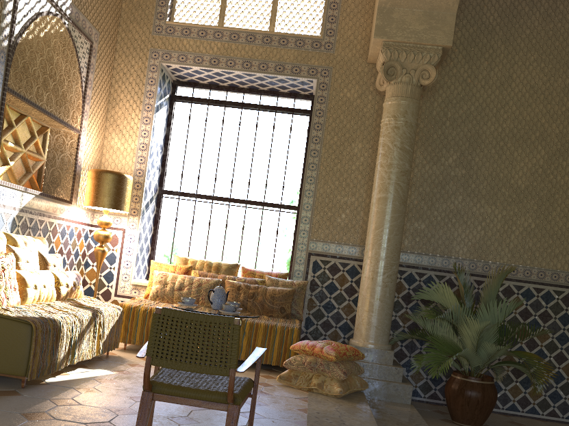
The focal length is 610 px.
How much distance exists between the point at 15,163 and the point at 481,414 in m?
7.58

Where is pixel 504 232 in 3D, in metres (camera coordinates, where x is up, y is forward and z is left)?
(-0.35, 10.47, -3.75)

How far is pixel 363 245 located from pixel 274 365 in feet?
8.96

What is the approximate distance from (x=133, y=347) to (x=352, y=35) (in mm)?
6547

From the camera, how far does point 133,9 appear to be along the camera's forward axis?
1119cm

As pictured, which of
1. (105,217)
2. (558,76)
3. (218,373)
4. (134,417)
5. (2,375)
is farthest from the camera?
(558,76)

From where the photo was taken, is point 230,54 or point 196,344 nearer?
point 196,344

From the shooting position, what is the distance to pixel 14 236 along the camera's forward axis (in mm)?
7683

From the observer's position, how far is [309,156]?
10.8 metres

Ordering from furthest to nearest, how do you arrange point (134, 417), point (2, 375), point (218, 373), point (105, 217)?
point (105, 217) → point (2, 375) → point (134, 417) → point (218, 373)

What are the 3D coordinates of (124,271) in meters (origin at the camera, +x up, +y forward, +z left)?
(-1.05, 10.71, 2.87)

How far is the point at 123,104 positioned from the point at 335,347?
19.5 feet

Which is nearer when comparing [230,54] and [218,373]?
[218,373]

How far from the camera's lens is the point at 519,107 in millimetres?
10662

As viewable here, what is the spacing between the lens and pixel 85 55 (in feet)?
32.2

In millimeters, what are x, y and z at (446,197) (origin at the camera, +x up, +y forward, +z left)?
(260, 10578, -2772)

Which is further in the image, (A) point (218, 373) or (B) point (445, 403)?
(B) point (445, 403)

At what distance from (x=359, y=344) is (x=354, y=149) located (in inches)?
134

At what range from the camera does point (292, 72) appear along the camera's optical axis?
10920 millimetres

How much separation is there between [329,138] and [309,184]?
876 millimetres

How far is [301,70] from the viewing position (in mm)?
10920

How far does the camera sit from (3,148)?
26.5 ft

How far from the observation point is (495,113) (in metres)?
10.7
